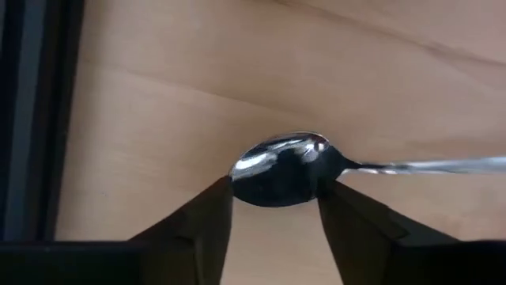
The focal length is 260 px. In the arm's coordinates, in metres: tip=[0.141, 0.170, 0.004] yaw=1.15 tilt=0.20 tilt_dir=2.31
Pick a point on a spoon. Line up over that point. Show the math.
Spoon: at (288, 168)
Going straight down, the gripper lands at: (276, 186)
Gap right in the picture ≈ 0.005 m
Gap up in the picture ≈ 0.008 m
Picture right, in the arm's axes = (cos(yaw), sin(yaw)) = (cos(1.15), sin(1.15)) = (0.408, 0.913)
Picture up, in the arm's axes = (-sin(yaw), cos(yaw)) = (-0.913, 0.408)
Move = gap right × picture right + gap up × picture up = 0.005 × (0.408, 0.913) + 0.008 × (-0.913, 0.408) = (-0.005, 0.008) m
Target = tip + move = (0.141, 0.170) + (-0.005, 0.008) = (0.136, 0.178) m
Length of the move = √((-0.005)² + 0.008²) = 0.009 m
Lined up before moving (within 0.02 m)? 0.009 < 0.02, so yes
